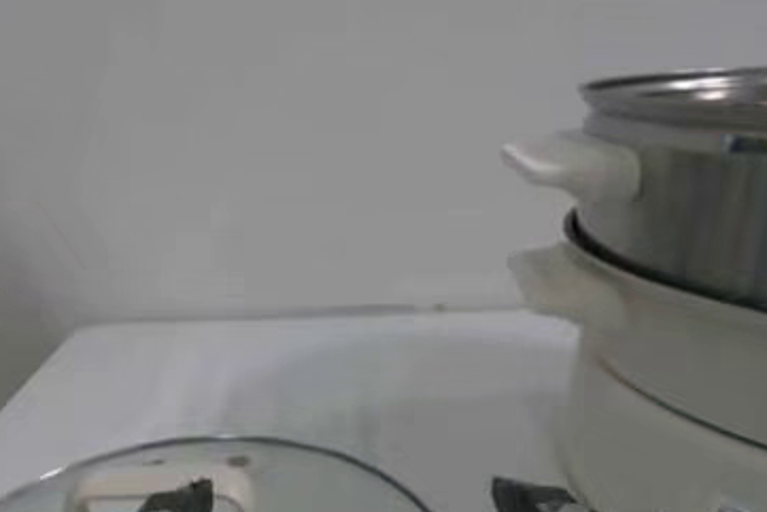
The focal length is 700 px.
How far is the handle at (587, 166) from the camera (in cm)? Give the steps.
Actual span ≈ 5.2 cm
Edge pixels: (513, 166), (638, 166)
Span in the image = 638 − 513 = 125 px
Distance from the camera = focal length × actual span ÷ span in the image = 700 × 5.2 ÷ 125 = 29.1 cm
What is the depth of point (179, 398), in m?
0.53
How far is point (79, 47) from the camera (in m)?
0.60
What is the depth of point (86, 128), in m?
0.63
